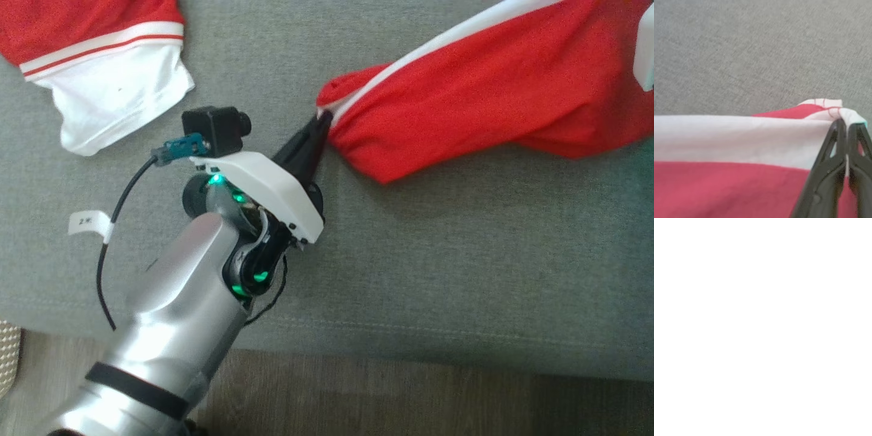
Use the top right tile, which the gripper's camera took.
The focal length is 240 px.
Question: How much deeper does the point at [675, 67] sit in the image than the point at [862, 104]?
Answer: In this image, the point at [675, 67] is behind the point at [862, 104] by roughly 0.030 metres.

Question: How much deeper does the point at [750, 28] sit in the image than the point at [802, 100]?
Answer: In this image, the point at [750, 28] is behind the point at [802, 100] by roughly 0.039 metres.

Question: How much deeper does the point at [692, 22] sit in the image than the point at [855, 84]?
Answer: In this image, the point at [692, 22] is behind the point at [855, 84] by roughly 0.043 metres.

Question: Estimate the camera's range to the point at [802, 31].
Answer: From the viewpoint of this photo, the point at [802, 31] is 0.219 metres away.

